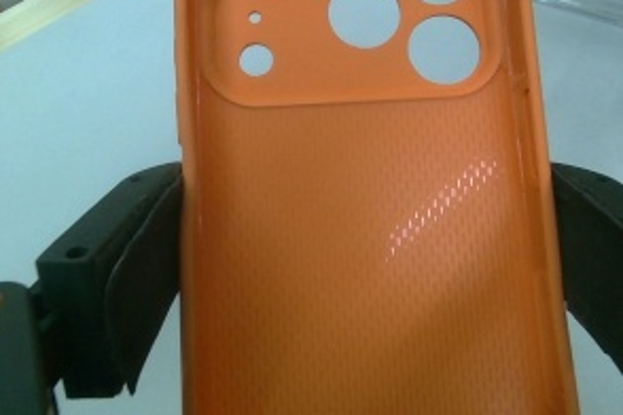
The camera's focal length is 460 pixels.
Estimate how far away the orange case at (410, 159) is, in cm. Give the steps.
Actual size ≈ 6.7 cm
Opposite edges: (185, 164), (545, 157)
Size in pixels = sqrt((545 - 185)^2 + (164 - 157)^2) = 360 px
Distance = focal length * actual size / size in pixels = 460 * 6.7 / 360 = 8.6 cm
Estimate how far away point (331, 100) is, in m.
0.093
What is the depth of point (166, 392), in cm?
17.6
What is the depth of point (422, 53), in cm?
27.8
